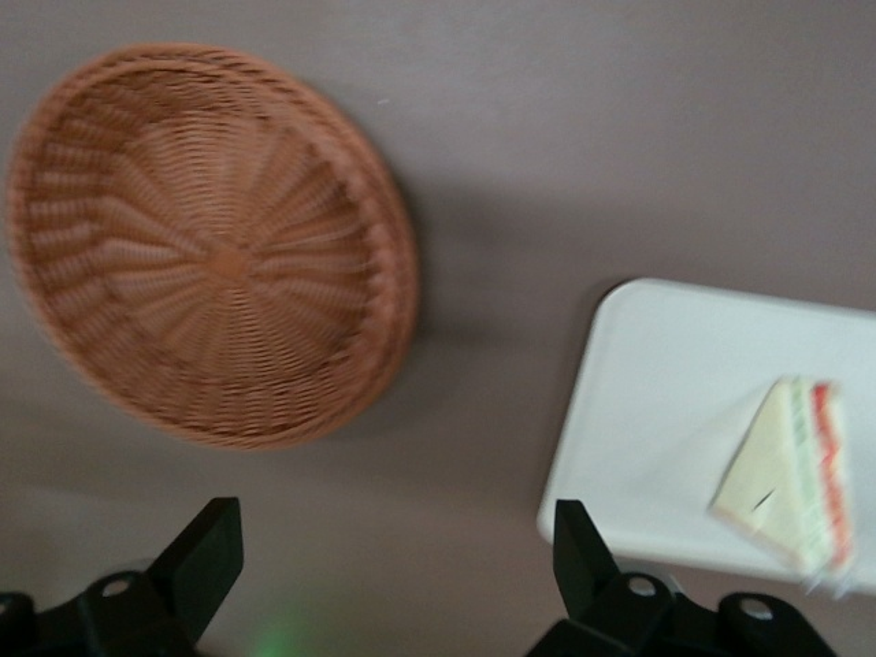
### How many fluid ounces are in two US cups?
16 fluid ounces

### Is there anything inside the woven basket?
No, the basket is empty.

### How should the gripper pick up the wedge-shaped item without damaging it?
Close on it gently with light pressure, because it looks soft and could be squashed.

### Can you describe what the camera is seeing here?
The camera looks down at a plain greyish-brown surface holding a round woven basket and a white tray with rounded corners. A wedge that looks like a wrapped sandwich rests on the tray. Two black gripper fingers show along the bottom edge.

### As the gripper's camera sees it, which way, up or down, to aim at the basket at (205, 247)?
Up.

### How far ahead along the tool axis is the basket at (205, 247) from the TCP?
Roughly 10.4 inches.

